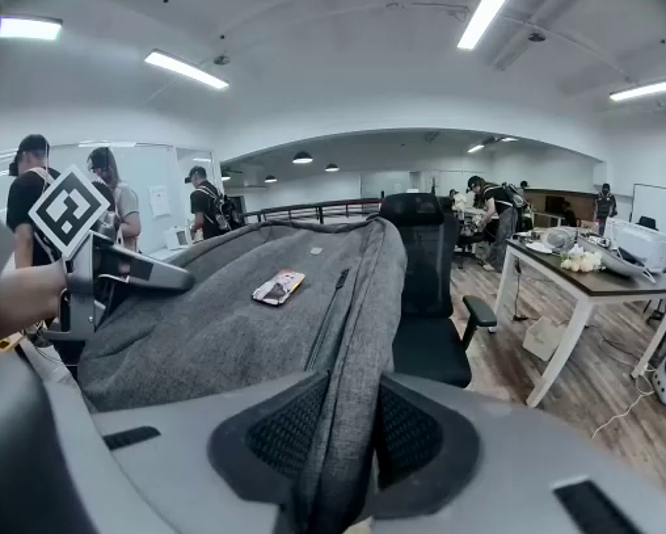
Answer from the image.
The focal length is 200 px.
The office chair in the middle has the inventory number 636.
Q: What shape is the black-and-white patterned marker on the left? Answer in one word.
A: square
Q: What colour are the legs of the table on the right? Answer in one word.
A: white
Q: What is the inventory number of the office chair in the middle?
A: 636
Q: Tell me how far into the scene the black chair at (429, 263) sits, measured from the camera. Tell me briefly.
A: Depth: 1.01 m.
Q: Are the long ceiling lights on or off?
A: switched on
